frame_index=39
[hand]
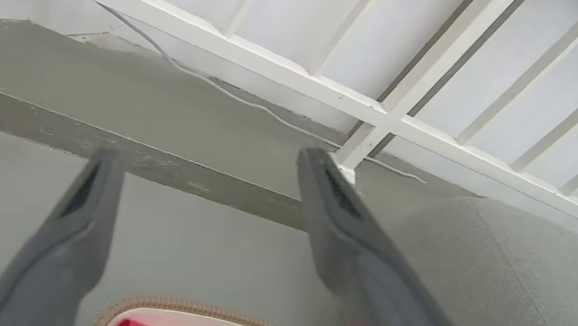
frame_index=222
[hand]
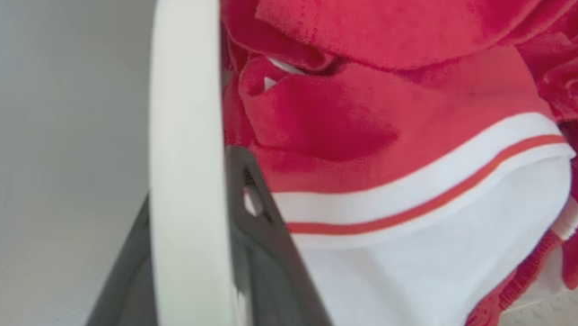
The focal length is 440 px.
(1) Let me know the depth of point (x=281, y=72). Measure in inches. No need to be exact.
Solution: about 5 in
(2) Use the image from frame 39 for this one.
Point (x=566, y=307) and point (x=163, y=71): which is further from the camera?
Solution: point (x=163, y=71)
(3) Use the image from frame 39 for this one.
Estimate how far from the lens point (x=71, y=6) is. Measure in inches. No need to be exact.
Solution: about 32 in
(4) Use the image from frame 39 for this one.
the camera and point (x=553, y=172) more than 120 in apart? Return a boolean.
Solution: false
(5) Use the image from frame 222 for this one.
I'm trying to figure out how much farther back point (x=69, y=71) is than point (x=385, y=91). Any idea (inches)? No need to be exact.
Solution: about 3 in
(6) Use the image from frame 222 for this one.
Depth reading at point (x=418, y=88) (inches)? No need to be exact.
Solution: about 5 in
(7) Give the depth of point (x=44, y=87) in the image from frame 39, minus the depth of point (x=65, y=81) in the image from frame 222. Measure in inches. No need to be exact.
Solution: 18 in
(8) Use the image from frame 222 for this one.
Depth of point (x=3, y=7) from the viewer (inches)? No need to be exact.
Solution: about 8 in
